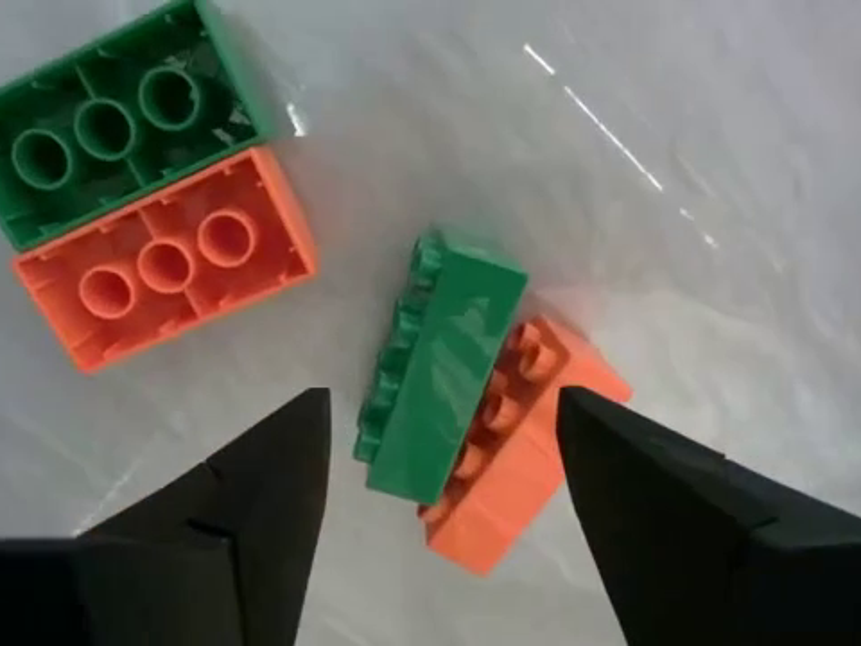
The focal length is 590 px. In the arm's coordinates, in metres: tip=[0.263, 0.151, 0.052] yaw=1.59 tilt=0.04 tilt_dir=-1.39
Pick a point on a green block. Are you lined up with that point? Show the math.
Green block: pixel (434, 370)
Spot straight below the gripper: (455, 362)
Offset right in the image ~ -0.004 m
Offset up in the image ~ -0.002 m
Image right, in the arm's axes = (cos(yaw), sin(yaw)) = (cos(1.59), sin(1.59)) = (-0.019, 1.000)
Image up, in the arm's axes = (-sin(yaw), cos(yaw)) = (-1.000, -0.019)
Move = offset right * image right + offset up * image up = -0.004 * (-0.019, 1.000) + (-0.002) * (-1.000, -0.019) = (0.002, -0.004) m
Target = tip + move = (0.263, 0.151) + (0.002, -0.004) = (0.265, 0.147) m
Distance to move = sqrt(0.002**2 + (-0.004)**2) = 0.004 m
Lined up (within 0.02 m)? 0.004 < 0.02, so yes
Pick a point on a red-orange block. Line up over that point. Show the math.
Red-orange block: pixel (524, 449)
Spot straight below the gripper: (455, 362)
Offset right in the image ~ 0.018 m
Offset up in the image ~ -0.023 m
Image right, in the arm's axes = (cos(yaw), sin(yaw)) = (cos(1.59), sin(1.59)) = (-0.019, 1.000)
Image up, in the arm's axes = (-sin(yaw), cos(yaw)) = (-1.000, -0.019)
Move = offset right * image right + offset up * image up = 0.018 * (-0.019, 1.000) + (-0.023) * (-1.000, -0.019) = (0.023, 0.018) m
Target = tip + move = (0.263, 0.151) + (0.023, 0.018) = (0.286, 0.169) m
Distance to move = sqrt(0.023**2 + 0.018**2) = 0.029 m
Lined up to begin with (within 0.02 m)? 0.029 >= 0.02, so no
